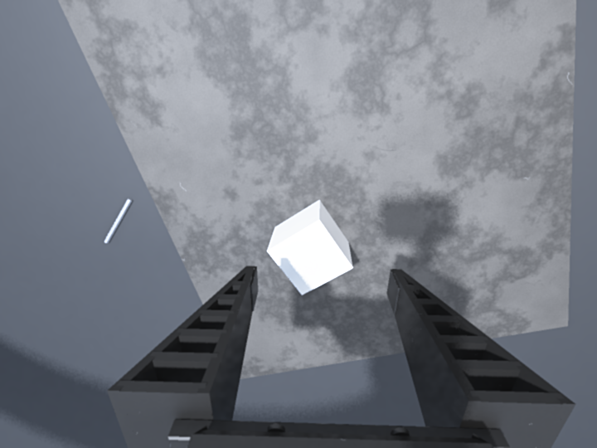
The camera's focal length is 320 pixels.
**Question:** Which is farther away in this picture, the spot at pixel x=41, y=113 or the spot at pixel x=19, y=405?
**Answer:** The spot at pixel x=19, y=405, it's more distant.

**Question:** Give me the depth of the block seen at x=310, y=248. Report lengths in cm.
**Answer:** Estimated at 22.4 centimeters.

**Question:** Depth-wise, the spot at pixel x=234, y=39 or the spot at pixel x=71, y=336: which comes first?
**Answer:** Going with the spot at pixel x=234, y=39.

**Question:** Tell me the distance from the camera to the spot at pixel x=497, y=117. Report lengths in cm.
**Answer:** That's 22.4 centimeters.

